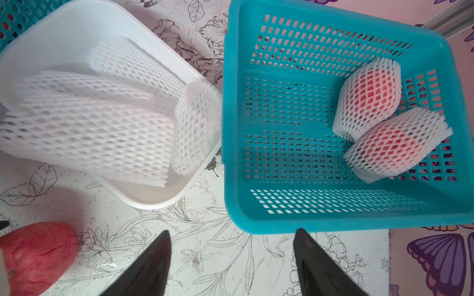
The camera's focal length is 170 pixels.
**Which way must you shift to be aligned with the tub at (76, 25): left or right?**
Aligning the TCP with the tub at (76, 25) requires a shift to the left.

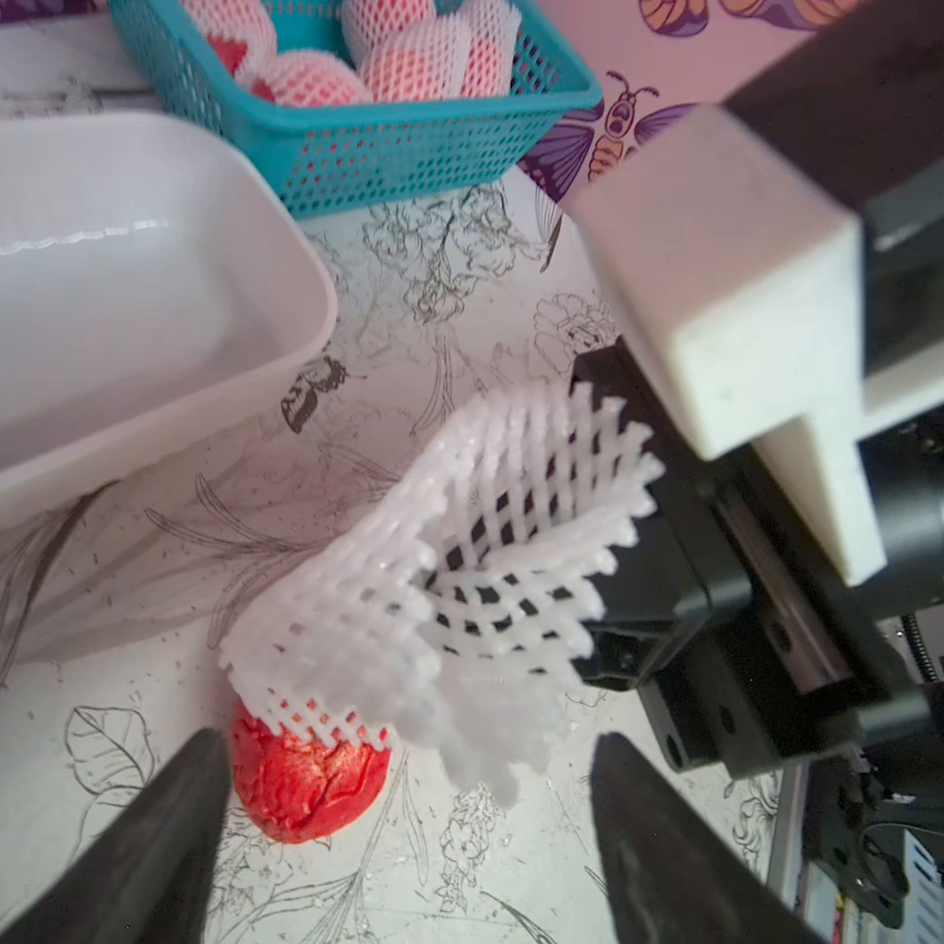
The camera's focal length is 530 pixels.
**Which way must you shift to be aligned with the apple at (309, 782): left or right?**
Aligning the TCP with the apple at (309, 782) requires a shift to the left.

